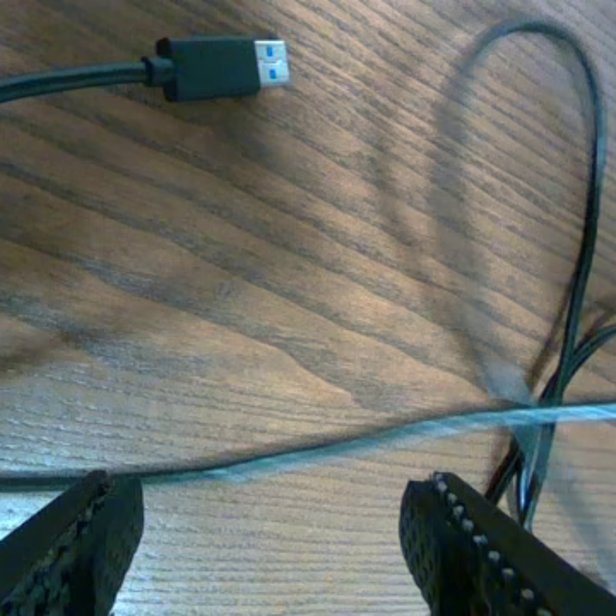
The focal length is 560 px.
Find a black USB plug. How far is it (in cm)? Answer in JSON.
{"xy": [206, 67], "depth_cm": 14.5}
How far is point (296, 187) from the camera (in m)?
0.17
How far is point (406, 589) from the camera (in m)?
0.21
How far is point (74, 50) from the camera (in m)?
0.14
